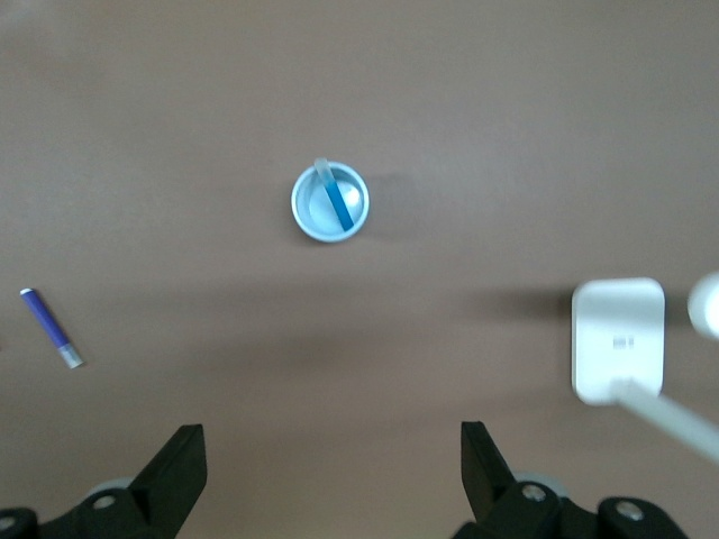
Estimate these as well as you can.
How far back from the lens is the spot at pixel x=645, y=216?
587 mm
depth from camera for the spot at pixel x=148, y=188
605 mm
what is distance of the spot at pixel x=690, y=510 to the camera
631 mm
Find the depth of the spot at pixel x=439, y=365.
620 mm
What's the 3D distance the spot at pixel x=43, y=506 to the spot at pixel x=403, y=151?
763 mm
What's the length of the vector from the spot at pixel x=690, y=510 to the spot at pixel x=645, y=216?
437 mm
